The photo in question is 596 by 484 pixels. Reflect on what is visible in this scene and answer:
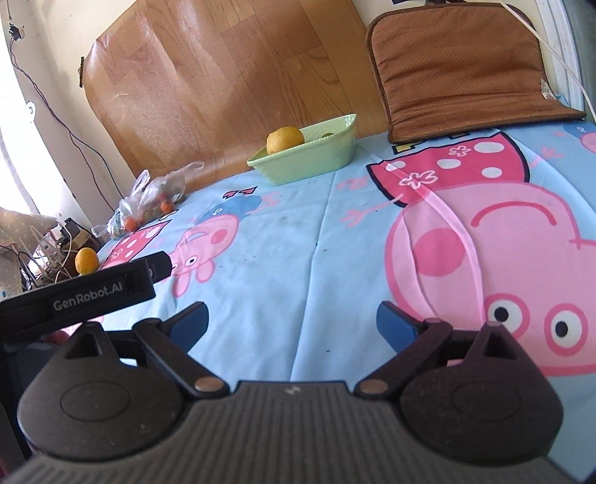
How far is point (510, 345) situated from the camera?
0.201 feet

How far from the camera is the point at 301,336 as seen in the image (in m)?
0.181

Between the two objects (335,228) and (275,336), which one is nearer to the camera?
(275,336)

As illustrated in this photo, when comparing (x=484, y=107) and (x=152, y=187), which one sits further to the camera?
(x=152, y=187)

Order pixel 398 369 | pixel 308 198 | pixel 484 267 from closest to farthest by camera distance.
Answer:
pixel 398 369
pixel 484 267
pixel 308 198

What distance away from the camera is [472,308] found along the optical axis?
137mm

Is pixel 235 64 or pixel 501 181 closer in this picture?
pixel 501 181

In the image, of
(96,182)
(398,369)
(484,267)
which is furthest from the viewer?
(96,182)

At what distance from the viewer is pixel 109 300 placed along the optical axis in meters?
0.110

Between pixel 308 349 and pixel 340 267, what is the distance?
2.92 inches

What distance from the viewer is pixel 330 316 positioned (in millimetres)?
185

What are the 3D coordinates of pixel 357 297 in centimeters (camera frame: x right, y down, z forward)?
(4.7, 4.1, 18.7)

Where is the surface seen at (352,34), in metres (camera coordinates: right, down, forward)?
(0.115, -0.381, 0.407)

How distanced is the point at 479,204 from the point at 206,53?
0.582 meters

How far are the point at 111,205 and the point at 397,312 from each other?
99.3 cm

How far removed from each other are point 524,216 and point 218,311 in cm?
27.6

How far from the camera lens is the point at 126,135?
2.232 feet

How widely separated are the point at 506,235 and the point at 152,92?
2.483 ft

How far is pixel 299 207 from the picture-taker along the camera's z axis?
33.3cm

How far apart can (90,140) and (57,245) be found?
1.260 feet

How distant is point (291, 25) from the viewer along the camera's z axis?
409 mm

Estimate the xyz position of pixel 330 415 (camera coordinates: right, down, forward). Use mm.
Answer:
(8, 35, 47)

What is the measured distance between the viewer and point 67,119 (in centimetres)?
65.0
